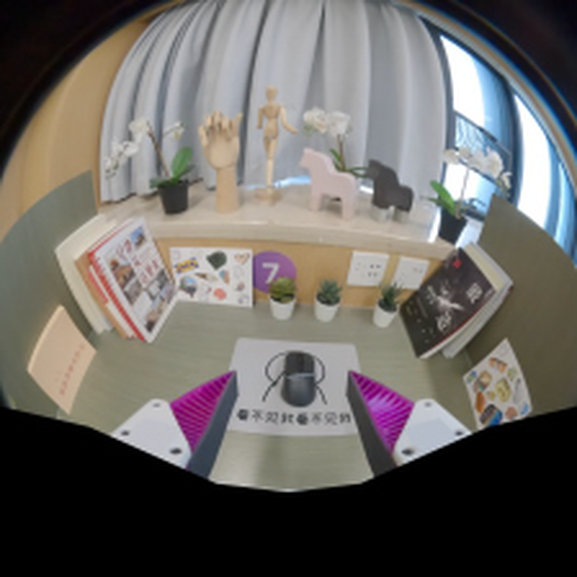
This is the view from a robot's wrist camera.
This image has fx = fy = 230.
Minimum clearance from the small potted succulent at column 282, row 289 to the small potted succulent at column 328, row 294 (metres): 0.045 m
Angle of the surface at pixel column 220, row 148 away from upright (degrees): 7°
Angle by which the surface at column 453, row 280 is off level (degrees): 65°
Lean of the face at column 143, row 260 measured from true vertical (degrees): 13°
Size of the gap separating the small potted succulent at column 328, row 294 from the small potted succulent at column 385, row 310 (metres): 0.087 m
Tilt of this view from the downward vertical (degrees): 52°
